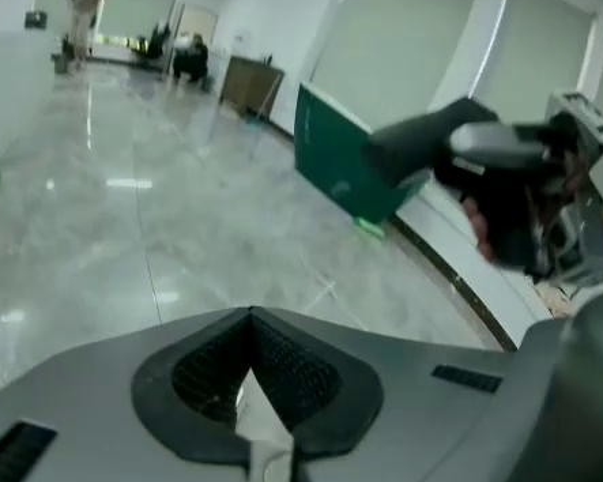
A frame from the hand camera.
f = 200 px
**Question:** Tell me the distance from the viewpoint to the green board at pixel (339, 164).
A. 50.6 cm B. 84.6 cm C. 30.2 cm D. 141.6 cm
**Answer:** D.

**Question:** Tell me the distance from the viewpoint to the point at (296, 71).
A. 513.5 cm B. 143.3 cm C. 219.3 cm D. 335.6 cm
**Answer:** C.

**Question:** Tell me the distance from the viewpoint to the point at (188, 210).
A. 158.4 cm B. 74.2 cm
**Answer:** B.

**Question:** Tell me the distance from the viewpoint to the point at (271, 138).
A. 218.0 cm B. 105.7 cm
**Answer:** A.

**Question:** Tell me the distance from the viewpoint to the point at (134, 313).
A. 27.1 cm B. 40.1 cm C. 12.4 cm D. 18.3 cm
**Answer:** B.

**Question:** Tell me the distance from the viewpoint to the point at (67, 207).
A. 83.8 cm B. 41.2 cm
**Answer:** B.

